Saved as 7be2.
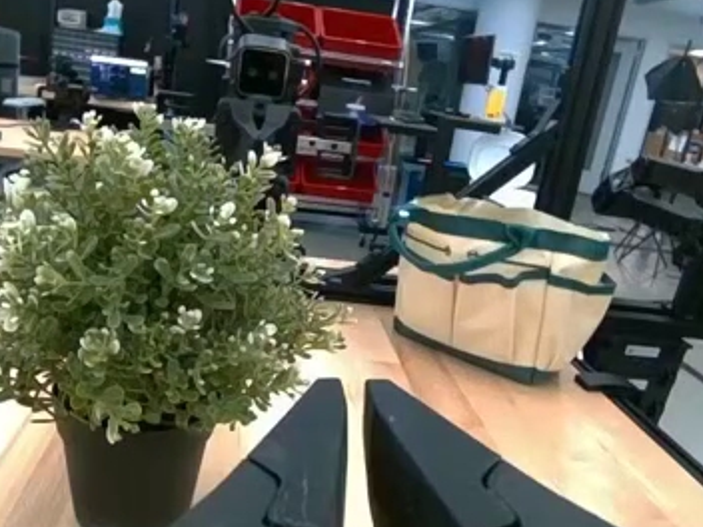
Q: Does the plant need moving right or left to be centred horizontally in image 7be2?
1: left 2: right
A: 2
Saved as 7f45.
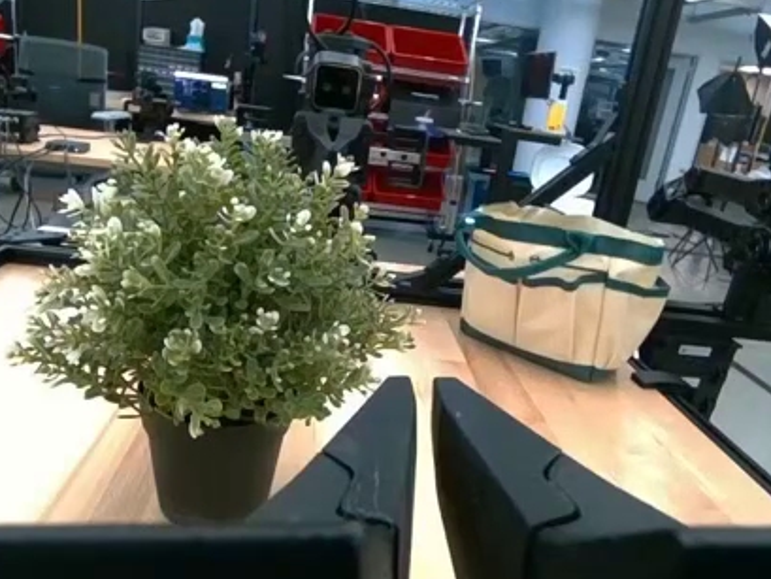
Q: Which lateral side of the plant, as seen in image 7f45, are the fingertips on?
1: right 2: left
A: 1
